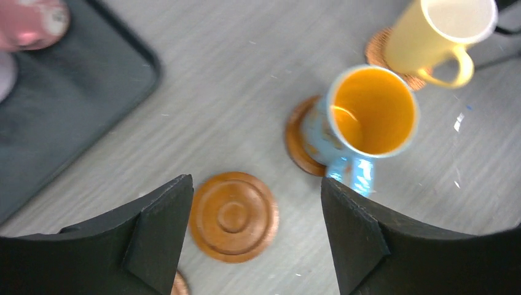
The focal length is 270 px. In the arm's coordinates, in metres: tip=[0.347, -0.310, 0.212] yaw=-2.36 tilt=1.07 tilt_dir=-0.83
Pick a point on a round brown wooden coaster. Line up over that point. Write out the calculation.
Round brown wooden coaster: pixel (297, 142)
Going straight down, the gripper lands at: (246, 193)
Gap right in the image ≈ 0.065 m
Gap up in the image ≈ 0.064 m
Image right, in the arm's axes = (cos(yaw), sin(yaw)) = (cos(-2.36), sin(-2.36)) = (-0.710, -0.704)
Image up, in the arm's axes = (-sin(yaw), cos(yaw)) = (0.704, -0.710)
Move = gap right × image right + gap up × image up = 0.065 × (-0.710, -0.704) + 0.064 × (0.704, -0.710) = (-0.001, -0.091) m
New position = tip + move = (0.347, -0.310) + (-0.001, -0.091) = (0.346, -0.401) m
Length of the move = √((-0.001)² + (-0.091)²) = 0.091 m
Lined up before moving (within 0.02 m)? 0.091 ≥ 0.02, so no
